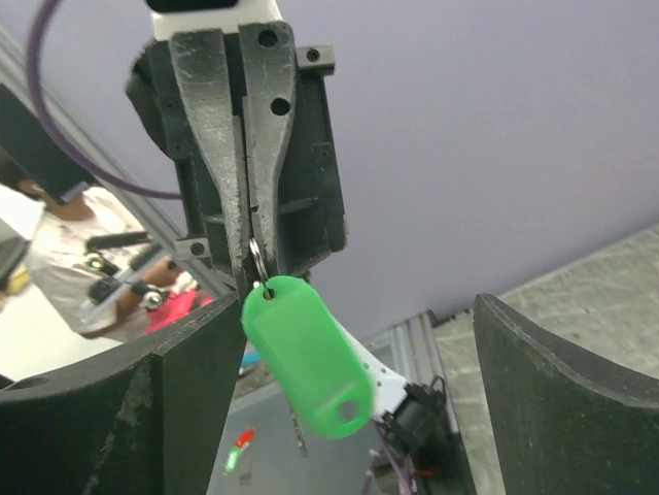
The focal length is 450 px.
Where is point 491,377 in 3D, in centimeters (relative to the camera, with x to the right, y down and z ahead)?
(4.6, 3.7, 12.1)

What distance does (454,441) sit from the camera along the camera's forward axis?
25.89 inches

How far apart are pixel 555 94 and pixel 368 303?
19.72 inches

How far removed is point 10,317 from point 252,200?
9.862ft

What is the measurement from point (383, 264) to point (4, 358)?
245.9 centimetres

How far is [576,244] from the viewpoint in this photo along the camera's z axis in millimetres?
808

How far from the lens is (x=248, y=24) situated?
185 mm

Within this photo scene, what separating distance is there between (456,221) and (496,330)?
699 millimetres

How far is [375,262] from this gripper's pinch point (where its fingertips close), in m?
0.692

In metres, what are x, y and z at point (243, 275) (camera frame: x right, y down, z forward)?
(-0.024, 0.008, 0.132)

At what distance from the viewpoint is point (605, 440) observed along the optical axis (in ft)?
0.197

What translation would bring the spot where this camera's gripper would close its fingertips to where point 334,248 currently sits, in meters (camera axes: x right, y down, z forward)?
(-0.007, -0.018, 0.058)

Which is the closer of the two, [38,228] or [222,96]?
[222,96]

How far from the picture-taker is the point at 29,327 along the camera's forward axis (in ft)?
8.699

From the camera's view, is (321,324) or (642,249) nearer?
(321,324)

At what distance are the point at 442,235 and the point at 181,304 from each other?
97.8 cm

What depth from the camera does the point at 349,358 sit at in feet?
0.405

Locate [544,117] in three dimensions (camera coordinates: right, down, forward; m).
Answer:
(0.347, -0.211, 0.687)

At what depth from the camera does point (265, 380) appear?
1.041 m

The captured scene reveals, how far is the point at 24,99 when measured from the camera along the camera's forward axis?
2.134ft

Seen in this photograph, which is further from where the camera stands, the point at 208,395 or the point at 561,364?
the point at 208,395

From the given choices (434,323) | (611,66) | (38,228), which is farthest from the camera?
(38,228)

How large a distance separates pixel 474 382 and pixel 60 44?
0.784m

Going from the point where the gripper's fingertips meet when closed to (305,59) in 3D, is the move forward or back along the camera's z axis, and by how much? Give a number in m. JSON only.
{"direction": "forward", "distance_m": 0.053}

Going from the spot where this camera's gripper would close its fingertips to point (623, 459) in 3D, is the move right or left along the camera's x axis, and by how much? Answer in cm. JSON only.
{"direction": "right", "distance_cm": 2.9}

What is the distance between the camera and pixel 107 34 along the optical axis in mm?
625

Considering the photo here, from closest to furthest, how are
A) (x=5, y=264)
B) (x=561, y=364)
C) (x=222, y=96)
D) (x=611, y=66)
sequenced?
(x=561, y=364) → (x=222, y=96) → (x=611, y=66) → (x=5, y=264)
